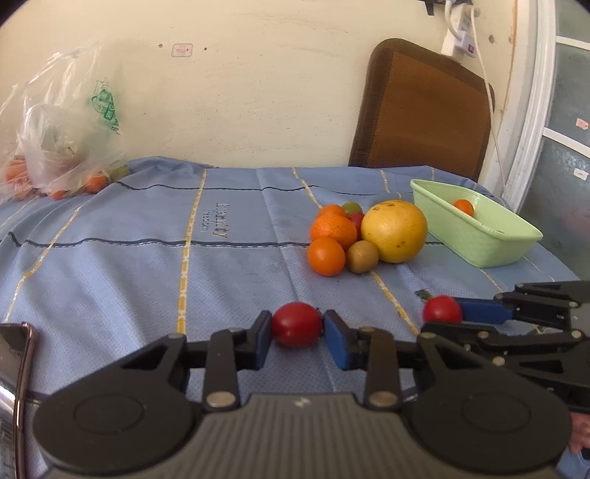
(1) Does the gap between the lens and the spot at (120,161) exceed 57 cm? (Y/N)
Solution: N.
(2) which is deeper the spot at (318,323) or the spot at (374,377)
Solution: The spot at (318,323).
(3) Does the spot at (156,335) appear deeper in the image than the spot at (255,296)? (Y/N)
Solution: N.
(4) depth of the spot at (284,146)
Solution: 46 cm.
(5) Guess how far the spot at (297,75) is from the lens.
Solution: 39 cm.
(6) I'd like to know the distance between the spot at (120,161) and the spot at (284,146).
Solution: 28 cm.
